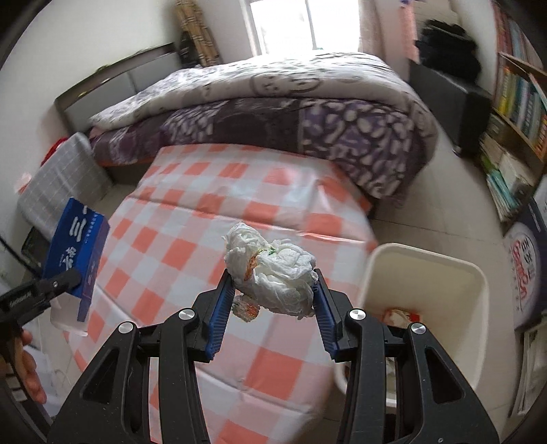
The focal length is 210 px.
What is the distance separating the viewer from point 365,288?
0.25 metres

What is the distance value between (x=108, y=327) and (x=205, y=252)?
248mm

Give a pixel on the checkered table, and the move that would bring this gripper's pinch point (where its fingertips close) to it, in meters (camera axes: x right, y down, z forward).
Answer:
[191, 260], offset (-0.138, 0.024, 0.202)

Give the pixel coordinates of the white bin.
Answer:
(475, 294)

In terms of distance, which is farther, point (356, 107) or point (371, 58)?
point (371, 58)

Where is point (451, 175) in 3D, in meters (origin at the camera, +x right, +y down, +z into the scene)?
(0.823, -0.226, 0.699)

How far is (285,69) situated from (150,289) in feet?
2.31

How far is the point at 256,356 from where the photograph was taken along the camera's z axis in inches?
8.68

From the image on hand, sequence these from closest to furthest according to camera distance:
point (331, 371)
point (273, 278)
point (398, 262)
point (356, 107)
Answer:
point (273, 278) → point (331, 371) → point (398, 262) → point (356, 107)

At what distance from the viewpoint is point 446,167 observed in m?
0.73

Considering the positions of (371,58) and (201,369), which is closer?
(201,369)

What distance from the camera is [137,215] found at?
1.450 feet

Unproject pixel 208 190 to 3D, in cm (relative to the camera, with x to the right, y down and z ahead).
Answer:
(-13.8, -7.1, 42.9)

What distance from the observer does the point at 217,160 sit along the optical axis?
512 mm

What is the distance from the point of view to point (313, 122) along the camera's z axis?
455 mm

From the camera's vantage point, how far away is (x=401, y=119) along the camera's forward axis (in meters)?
0.39

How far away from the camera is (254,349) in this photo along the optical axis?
22.6 centimetres

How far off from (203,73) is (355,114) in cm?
170.2

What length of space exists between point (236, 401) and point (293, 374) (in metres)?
0.08

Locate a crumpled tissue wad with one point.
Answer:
(274, 270)
